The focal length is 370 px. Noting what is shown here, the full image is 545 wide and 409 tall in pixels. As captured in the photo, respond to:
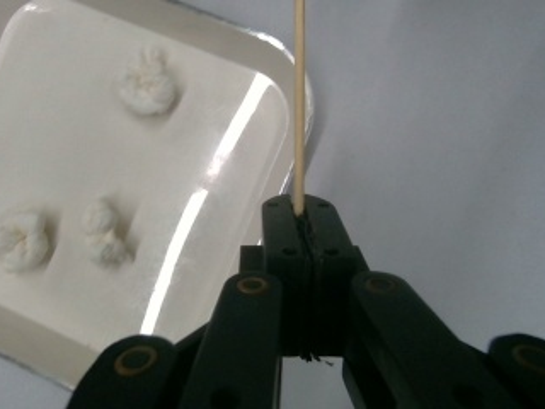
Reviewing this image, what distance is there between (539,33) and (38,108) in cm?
21.1

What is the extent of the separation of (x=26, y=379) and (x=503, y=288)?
20.2cm

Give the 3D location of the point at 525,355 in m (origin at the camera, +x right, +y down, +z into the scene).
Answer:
(0.039, 0.023, 0.058)

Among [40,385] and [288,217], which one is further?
[40,385]

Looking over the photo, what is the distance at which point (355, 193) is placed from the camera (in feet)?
0.500

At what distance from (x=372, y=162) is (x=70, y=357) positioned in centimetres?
14.5

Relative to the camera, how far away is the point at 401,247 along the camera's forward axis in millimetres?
151

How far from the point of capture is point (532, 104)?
0.151 metres

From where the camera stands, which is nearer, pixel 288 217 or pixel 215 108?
pixel 288 217

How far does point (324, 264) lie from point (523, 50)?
13.9 cm

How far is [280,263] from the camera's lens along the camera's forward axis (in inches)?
3.08

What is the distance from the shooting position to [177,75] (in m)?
0.154

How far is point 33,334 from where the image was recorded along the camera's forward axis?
147 millimetres

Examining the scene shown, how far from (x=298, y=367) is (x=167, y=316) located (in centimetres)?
5.8

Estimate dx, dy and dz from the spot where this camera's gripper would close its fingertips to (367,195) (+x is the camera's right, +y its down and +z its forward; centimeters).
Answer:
(3.3, -1.1, 3.9)

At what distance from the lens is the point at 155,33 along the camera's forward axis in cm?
15.5

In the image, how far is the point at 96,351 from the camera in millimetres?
151

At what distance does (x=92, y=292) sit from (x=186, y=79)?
9.8 cm

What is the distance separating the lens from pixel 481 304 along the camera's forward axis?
0.149m

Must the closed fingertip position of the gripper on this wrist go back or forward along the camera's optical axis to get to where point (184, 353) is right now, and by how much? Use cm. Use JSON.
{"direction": "back", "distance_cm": 5.3}

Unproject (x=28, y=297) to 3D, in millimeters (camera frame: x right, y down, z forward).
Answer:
(-105, 40, 154)

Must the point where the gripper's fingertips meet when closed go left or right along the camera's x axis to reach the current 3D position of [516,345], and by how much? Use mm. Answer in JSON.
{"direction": "right", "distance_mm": 34}

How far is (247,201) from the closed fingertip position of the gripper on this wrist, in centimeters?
4.2

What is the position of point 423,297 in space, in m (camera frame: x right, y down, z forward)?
(0.060, 0.037, 0.150)

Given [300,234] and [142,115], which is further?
[142,115]
